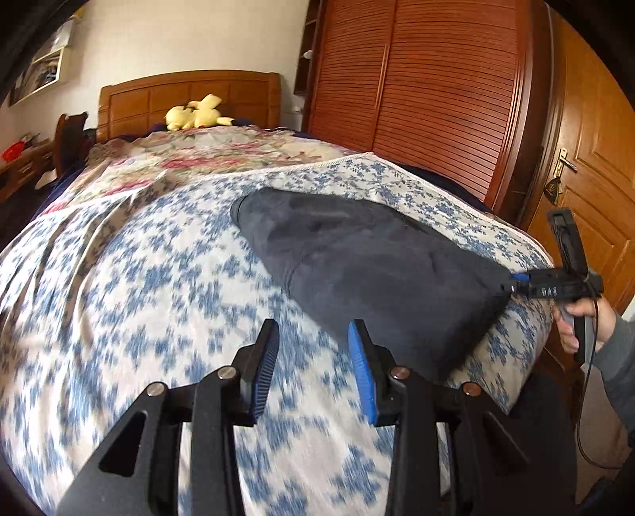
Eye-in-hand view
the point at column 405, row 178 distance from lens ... 0.749 meters
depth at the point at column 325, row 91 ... 1.340 meters
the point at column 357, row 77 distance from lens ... 1.074 meters
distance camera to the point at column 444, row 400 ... 0.064 meters
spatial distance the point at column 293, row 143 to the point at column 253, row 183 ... 0.599 meters
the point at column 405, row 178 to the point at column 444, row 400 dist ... 0.805 meters
